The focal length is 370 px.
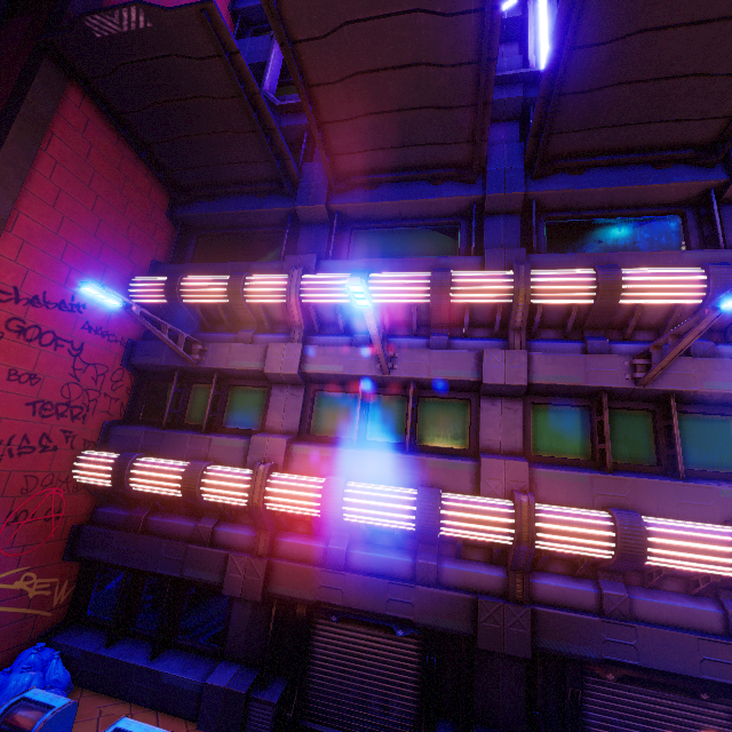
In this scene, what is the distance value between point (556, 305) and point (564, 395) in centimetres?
188

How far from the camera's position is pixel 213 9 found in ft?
21.6

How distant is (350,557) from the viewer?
754 centimetres

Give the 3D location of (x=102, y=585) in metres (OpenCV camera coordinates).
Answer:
(-6.44, 5.35, 8.94)

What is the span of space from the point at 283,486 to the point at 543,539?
16.0ft

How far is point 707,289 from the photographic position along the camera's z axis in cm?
684

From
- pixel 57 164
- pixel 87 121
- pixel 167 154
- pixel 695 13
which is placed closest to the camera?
pixel 695 13

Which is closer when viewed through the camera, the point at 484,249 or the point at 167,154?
the point at 484,249

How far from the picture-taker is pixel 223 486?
25.2 feet

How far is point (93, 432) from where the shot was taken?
356 inches

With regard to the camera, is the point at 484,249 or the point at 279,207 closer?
the point at 484,249

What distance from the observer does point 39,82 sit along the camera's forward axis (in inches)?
293

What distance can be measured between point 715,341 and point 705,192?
347cm

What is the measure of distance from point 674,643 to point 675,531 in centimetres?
182

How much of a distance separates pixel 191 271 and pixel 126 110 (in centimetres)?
390

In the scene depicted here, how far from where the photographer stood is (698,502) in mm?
6352

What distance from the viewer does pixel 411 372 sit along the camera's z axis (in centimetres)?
811

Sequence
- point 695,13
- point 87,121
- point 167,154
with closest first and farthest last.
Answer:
point 695,13
point 87,121
point 167,154

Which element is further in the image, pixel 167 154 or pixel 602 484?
pixel 167 154

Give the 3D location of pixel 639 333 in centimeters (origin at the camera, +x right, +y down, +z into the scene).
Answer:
(582, -69, 777)

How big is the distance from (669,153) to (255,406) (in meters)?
11.2

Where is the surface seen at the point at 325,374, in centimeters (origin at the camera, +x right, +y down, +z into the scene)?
(-96, 20, 861)

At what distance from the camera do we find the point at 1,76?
26.5 feet
